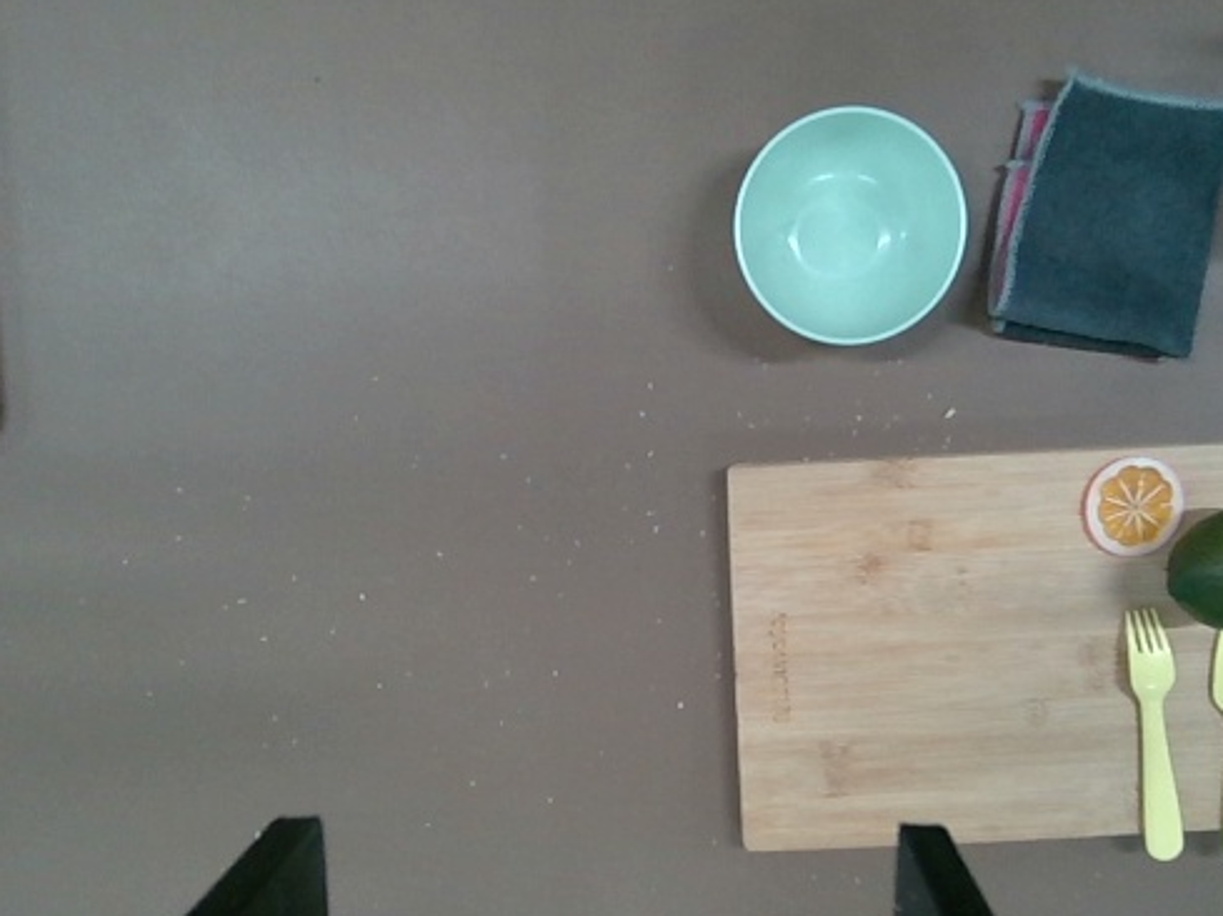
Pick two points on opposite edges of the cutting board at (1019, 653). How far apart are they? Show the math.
Actual span ≈ 23.6 cm
Edge pixels: (1011, 453), (1028, 838)
Span in the image = √((1028 - 1011)² + (838 - 453)²) = 385 px
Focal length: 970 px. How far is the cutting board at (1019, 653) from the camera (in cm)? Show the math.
Distance = focal length × actual span / span in the image = 970 × 23.6 / 385 = 59.5 cm
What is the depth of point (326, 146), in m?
0.550
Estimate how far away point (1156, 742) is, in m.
0.572
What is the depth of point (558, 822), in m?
0.608
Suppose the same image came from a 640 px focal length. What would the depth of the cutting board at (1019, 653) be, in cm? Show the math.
Distance = focal length × actual span / span in the image = 640 × 23.6 / 385 = 39.2 cm
